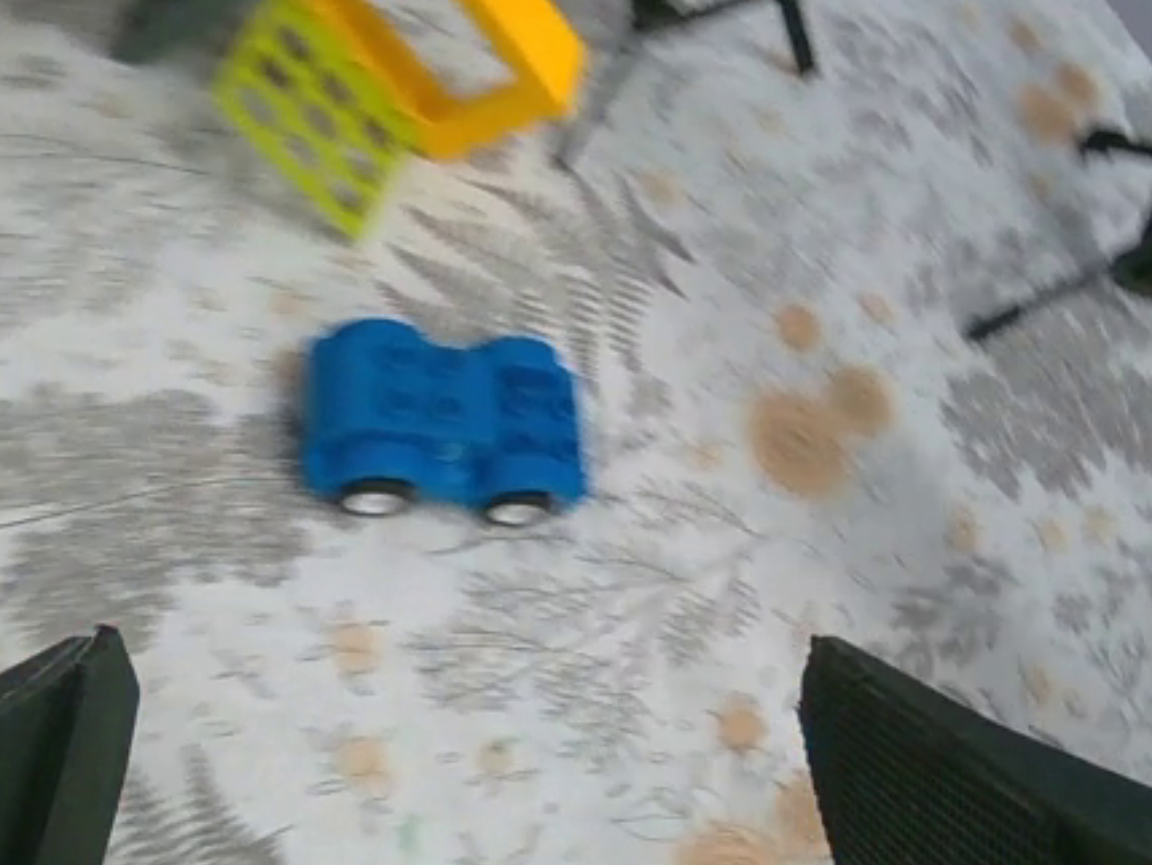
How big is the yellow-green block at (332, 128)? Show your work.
Real span ≈ 7.3 cm
Edge pixels: (241, 30), (387, 187)
Span in pixels = √((387 - 241)² + (187 - 30)²) = 214 px
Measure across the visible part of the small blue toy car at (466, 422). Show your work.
Real span ≈ 9.3 cm
Edge pixels: (304, 411), (577, 431)
Span in pixels = √((577 - 304)² + (431 - 411)²) = 274 px
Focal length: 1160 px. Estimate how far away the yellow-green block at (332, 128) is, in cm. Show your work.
Distance from the camera = focal length · real span / span in pixels = 1160 · 7.3 / 214 = 39.6 cm
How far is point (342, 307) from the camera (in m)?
0.405
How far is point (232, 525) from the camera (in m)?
0.360
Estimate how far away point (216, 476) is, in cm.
36.5
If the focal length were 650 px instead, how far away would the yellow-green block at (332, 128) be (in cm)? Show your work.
Distance from the camera = focal length · real span / span in pixels = 650 · 7.3 / 214 = 22.2 cm
